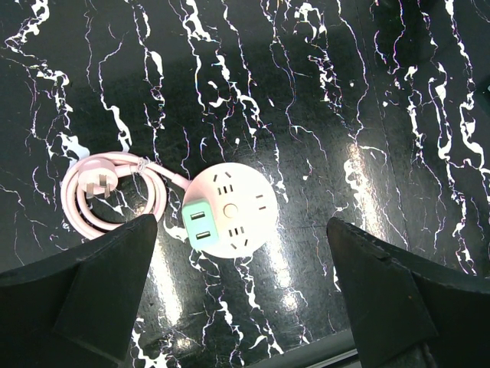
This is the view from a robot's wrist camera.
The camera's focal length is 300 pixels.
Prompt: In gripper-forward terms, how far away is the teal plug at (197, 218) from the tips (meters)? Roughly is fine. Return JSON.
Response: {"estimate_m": 0.07}

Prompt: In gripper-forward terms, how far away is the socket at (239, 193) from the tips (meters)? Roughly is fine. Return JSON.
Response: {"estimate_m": 0.11}

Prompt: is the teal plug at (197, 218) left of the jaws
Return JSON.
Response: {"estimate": true}

